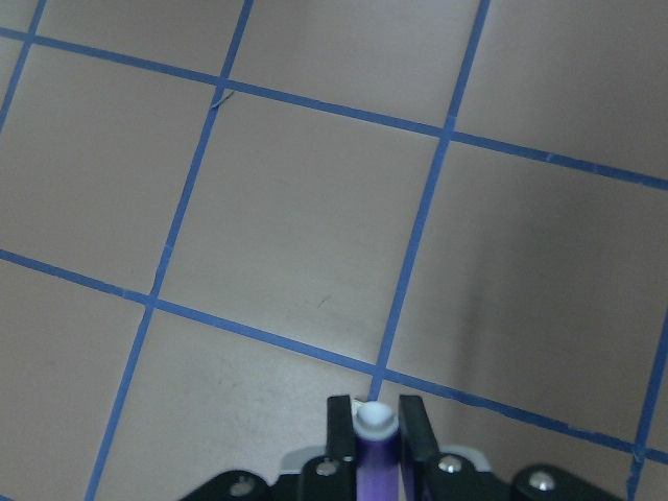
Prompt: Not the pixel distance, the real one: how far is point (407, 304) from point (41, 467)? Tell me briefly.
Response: roughly 40.9 centimetres

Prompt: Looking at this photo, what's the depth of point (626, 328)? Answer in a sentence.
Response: Its depth is about 44.0 centimetres.

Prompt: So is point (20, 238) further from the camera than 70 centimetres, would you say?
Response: no

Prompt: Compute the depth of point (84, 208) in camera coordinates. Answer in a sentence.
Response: Point (84, 208) sits about 51.5 centimetres away.

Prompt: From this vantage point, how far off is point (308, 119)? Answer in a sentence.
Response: It's about 49.5 centimetres away.

